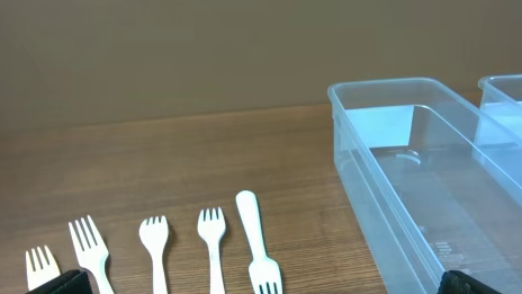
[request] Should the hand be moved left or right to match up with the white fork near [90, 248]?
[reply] left
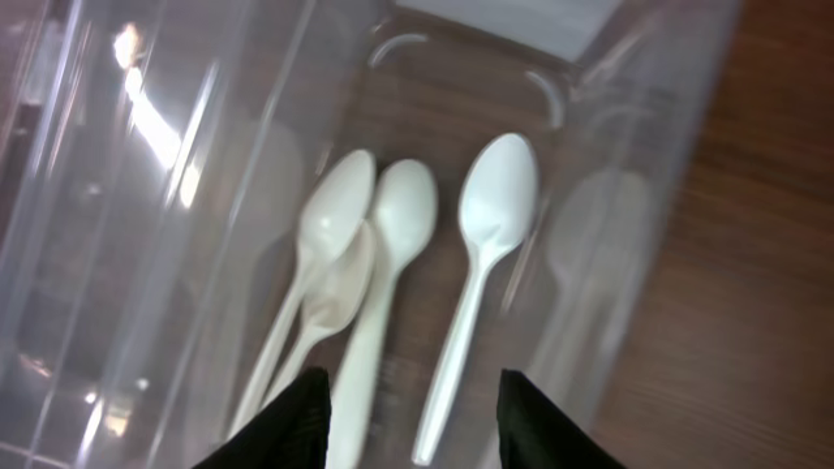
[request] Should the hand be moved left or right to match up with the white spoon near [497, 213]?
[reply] right
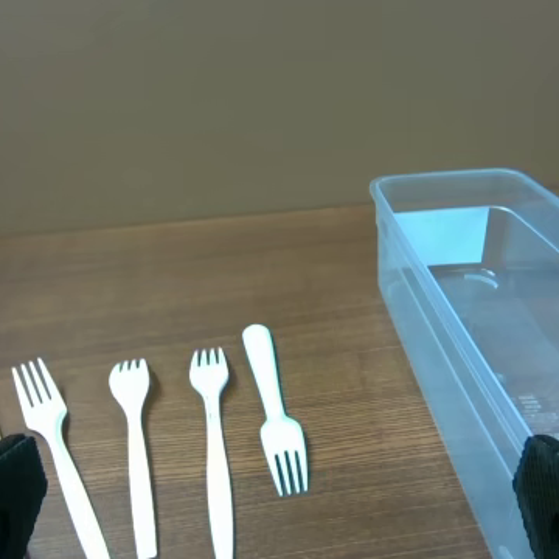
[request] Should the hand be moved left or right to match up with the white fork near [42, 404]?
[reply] left
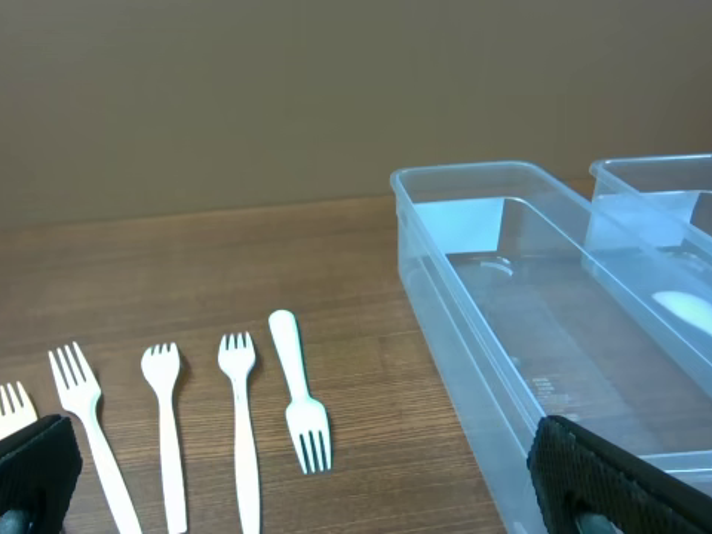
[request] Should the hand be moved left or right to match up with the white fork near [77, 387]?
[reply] left
